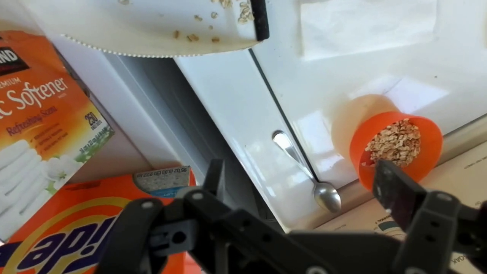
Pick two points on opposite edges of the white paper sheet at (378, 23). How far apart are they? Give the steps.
True size ~ 17.0 cm
Opposite edges: (301, 32), (436, 18)
Apparent size = sqrt((436 - 301)**2 + (32 - 18)**2) = 136 px
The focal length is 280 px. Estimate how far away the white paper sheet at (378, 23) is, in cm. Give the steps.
Depth = focal length * true size / apparent size = 280 * 17.0 / 136 = 35.0 cm
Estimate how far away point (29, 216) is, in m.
0.208
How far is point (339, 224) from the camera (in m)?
0.440
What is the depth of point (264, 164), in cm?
40.4
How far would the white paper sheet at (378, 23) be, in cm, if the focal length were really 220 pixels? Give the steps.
Depth = focal length * true size / apparent size = 220 * 17.0 / 136 = 27.5 cm
